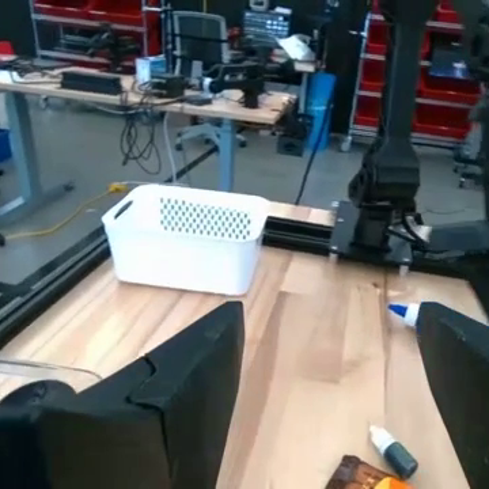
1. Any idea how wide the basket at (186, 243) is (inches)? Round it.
About 7 in.
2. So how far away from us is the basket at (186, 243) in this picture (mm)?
About 525 mm.
